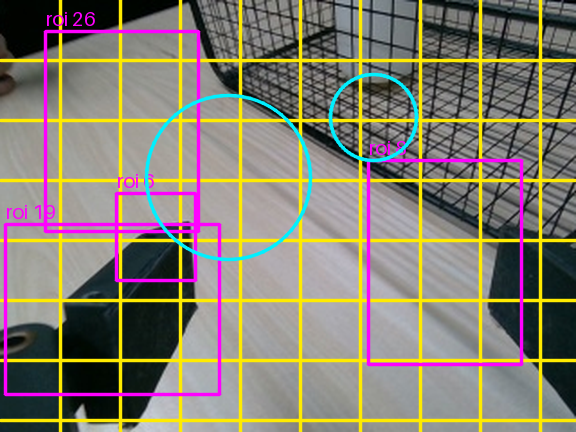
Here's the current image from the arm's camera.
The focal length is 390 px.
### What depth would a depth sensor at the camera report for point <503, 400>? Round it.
approx. 14cm

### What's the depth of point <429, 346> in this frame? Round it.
approx. 16cm

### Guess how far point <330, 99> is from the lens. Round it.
approx. 31cm

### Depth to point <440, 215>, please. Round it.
approx. 21cm

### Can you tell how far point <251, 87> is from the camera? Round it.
approx. 35cm

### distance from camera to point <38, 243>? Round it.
approx. 24cm

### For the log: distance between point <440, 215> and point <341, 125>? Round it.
approx. 11cm

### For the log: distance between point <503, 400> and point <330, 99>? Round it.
approx. 24cm

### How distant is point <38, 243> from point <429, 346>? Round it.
approx. 23cm

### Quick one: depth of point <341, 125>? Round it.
approx. 28cm

